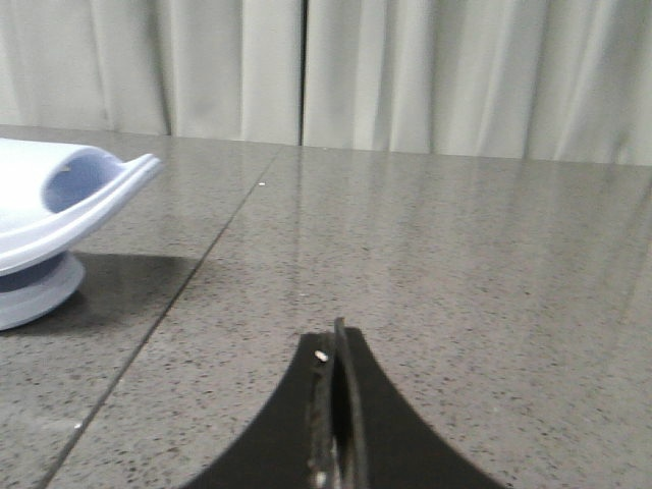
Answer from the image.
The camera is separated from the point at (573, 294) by 0.36 m.
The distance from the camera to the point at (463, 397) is 0.25 m.
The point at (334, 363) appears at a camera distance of 0.10 m.
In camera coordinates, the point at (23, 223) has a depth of 0.26 m.
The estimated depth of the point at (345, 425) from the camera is 0.09 m.
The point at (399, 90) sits 0.70 m from the camera.
